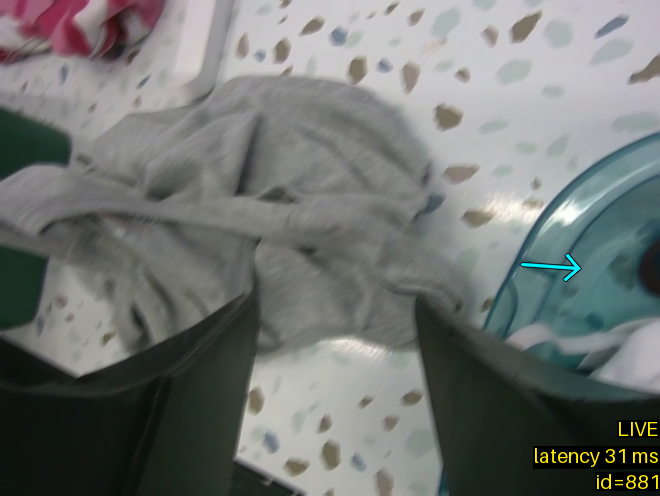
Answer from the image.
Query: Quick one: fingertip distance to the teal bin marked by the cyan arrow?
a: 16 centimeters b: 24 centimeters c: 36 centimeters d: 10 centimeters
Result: a: 16 centimeters
